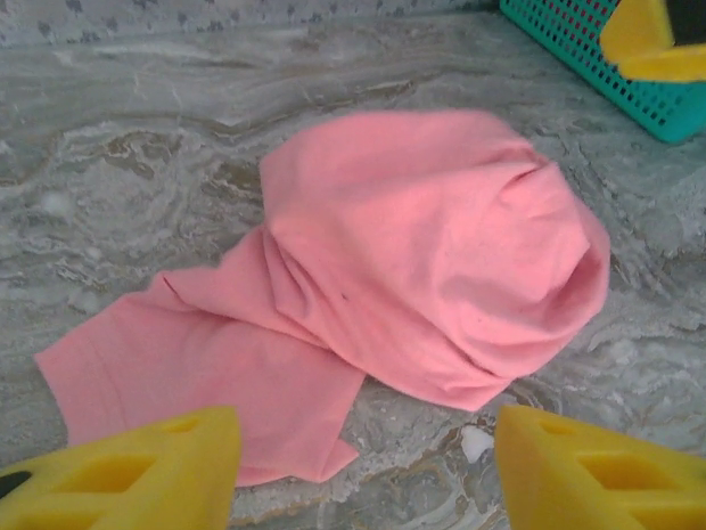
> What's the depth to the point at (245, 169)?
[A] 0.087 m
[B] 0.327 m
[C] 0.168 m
[B] 0.327 m
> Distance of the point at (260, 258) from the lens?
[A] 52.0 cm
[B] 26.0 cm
[B] 26.0 cm
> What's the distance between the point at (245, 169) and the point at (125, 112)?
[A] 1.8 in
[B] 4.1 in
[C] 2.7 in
[B] 4.1 in
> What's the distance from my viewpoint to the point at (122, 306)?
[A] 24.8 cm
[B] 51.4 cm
[A] 24.8 cm
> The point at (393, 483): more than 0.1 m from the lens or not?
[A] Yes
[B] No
[A] Yes
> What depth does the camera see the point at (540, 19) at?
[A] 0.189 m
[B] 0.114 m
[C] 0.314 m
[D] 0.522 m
[D] 0.522 m
